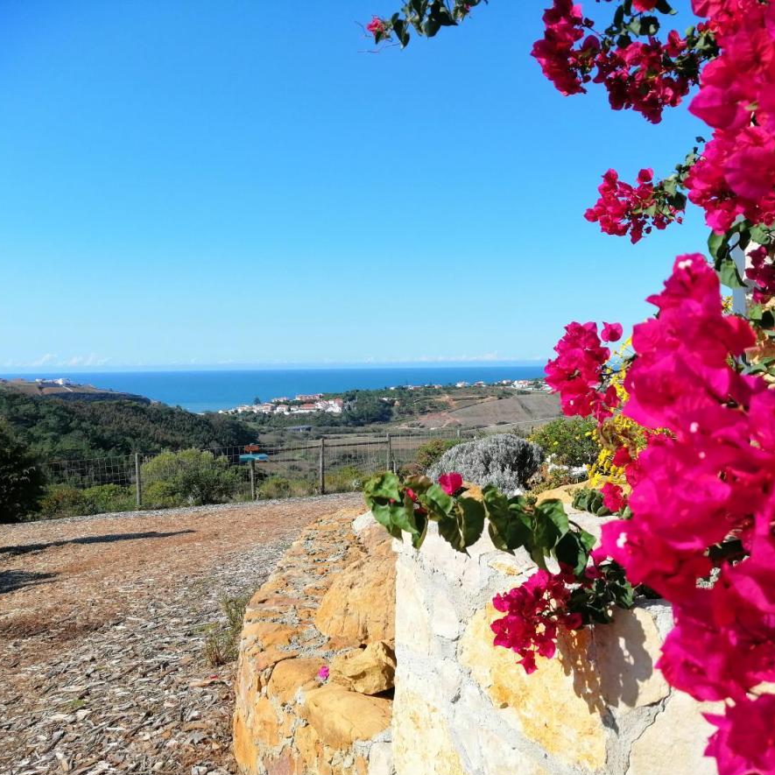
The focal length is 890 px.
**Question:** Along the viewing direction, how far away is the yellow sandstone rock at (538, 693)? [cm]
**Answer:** 189.7

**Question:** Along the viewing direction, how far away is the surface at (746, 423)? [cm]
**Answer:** 159.5

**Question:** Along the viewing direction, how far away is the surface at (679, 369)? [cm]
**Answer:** 160.7

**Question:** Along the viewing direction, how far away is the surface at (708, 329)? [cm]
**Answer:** 160.6

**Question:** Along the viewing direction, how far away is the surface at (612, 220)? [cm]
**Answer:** 200.1

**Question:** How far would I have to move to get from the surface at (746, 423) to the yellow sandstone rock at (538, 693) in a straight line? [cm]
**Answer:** 74.5

